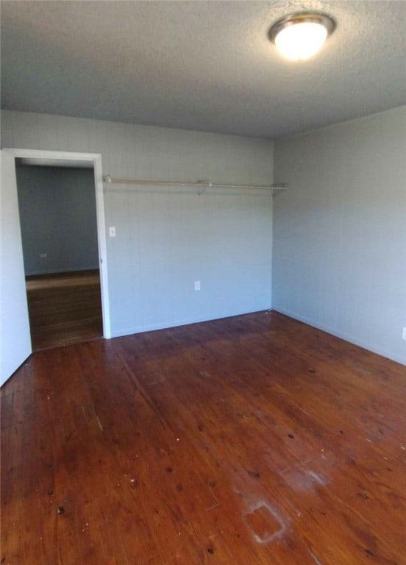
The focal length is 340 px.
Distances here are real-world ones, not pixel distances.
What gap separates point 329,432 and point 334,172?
9.19 feet

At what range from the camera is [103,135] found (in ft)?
11.9

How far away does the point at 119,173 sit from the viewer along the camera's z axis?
148 inches

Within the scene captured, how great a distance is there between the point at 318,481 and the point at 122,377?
6.08 ft

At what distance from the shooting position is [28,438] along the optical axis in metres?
2.26

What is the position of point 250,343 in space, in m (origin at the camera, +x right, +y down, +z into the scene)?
(0.55, 0.70, 3.86)

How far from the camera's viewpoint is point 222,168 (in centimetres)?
437

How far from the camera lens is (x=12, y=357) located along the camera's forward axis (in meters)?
3.11

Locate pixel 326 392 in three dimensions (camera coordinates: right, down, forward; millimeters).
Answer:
(1032, 915, 2793)

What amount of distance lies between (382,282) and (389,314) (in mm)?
329

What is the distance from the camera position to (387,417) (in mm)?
2443

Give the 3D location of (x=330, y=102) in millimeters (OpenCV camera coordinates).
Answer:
(1127, -1588, 2963)

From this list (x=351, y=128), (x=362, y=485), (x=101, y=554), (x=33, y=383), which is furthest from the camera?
(x=351, y=128)

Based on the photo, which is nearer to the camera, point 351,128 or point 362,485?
point 362,485

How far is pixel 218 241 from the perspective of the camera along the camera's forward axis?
14.8 feet

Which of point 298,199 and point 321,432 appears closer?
point 321,432

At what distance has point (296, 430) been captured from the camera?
231cm

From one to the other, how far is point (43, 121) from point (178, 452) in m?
3.27

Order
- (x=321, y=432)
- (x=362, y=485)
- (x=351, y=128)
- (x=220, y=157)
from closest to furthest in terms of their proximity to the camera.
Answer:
(x=362, y=485), (x=321, y=432), (x=351, y=128), (x=220, y=157)

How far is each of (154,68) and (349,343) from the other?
328 centimetres

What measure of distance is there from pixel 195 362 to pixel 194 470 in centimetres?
145

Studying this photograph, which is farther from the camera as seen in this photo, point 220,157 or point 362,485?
point 220,157

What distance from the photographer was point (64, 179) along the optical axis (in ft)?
26.4
